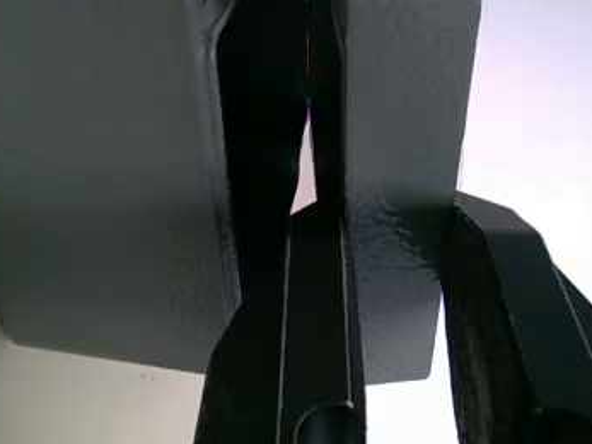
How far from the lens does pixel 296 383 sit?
63 mm

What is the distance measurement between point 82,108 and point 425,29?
0.139 feet

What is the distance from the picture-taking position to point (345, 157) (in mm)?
84

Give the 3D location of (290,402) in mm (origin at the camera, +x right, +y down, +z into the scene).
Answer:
(-1, 16, 62)

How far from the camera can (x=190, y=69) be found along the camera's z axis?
0.08 metres

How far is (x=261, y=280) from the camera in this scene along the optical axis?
0.250 ft

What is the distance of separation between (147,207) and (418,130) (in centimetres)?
3.7

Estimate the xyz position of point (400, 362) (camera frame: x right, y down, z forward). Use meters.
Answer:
(0.016, 0.022, 0.106)

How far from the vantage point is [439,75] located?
77mm

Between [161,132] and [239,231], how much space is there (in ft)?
0.09

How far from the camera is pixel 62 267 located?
3.94 inches

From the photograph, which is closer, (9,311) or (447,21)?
(447,21)

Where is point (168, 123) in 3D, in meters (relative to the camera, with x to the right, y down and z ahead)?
(-0.016, -0.012, 0.082)

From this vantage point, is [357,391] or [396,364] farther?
[396,364]

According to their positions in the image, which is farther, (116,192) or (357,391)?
(116,192)

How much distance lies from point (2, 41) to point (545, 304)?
6.7 cm

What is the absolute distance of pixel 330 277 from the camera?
7.5cm

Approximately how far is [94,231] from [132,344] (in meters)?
0.02

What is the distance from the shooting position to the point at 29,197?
0.302ft

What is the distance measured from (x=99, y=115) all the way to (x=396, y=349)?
0.06 metres

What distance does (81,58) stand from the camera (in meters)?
0.08
